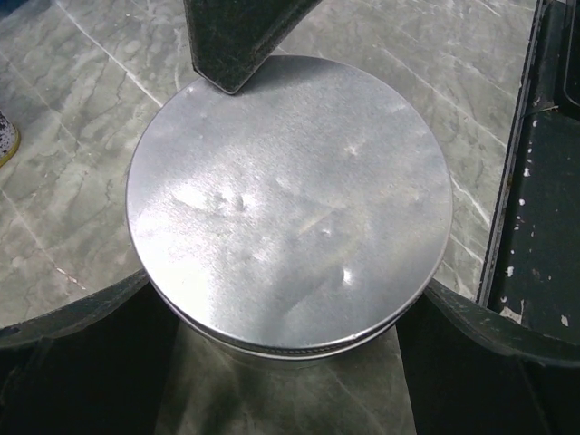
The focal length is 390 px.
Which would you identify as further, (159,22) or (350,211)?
(159,22)

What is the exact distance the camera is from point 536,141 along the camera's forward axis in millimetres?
212

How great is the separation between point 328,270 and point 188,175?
41 mm

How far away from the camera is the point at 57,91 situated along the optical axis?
191 millimetres

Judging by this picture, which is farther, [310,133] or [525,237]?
[525,237]

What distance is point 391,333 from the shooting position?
0.154 meters

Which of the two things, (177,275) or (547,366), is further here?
(177,275)

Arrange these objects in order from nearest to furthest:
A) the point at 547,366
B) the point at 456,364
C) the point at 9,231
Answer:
the point at 547,366
the point at 456,364
the point at 9,231

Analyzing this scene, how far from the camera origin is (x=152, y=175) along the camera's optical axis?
97mm

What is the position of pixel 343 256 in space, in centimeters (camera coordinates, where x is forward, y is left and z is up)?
(9.0, -1.3, -0.9)

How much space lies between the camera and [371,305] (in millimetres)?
86

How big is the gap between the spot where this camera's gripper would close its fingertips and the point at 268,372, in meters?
0.040

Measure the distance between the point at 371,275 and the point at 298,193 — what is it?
0.026 metres

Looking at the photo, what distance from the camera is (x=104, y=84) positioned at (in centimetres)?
19.6

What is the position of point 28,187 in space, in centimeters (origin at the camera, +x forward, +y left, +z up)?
(16.6, 10.9, 1.3)

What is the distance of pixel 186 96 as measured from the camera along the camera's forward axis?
0.352 feet

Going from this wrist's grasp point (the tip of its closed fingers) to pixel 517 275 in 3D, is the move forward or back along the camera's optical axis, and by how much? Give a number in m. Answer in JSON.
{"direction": "forward", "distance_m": 0.023}

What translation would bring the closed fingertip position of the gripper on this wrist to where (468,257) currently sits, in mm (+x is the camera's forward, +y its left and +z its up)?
(25, -81, 0)

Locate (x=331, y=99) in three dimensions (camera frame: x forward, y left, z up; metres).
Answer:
(0.107, -0.011, 0.033)

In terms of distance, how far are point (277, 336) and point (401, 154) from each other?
0.181 feet

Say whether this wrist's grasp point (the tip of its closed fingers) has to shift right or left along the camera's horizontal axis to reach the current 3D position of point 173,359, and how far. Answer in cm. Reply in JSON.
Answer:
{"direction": "left", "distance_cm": 4.2}

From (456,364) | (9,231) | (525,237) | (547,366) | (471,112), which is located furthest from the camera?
(471,112)

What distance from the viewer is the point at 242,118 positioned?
0.104 meters

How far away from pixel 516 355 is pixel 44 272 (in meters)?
0.158

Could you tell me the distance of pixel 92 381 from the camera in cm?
8.3

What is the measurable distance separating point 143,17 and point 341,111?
0.170m

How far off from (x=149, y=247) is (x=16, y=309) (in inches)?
3.52
